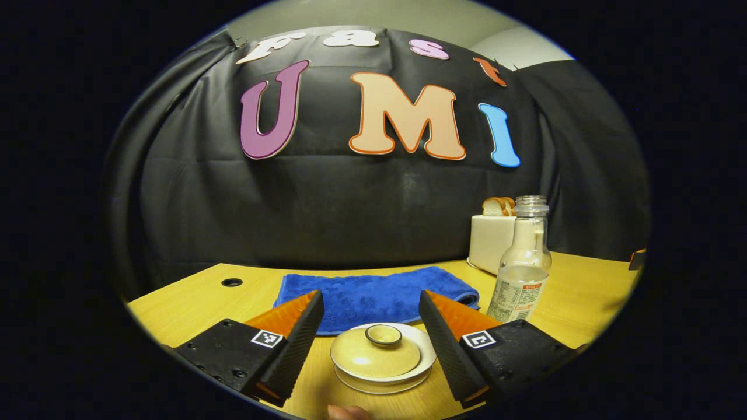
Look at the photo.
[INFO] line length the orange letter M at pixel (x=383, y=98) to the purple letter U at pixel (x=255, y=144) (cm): 37.6
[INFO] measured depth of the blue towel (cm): 24.4
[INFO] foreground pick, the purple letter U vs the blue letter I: purple letter U
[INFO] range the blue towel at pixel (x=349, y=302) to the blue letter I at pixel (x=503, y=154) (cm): 68.0
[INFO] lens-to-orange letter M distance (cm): 42.5
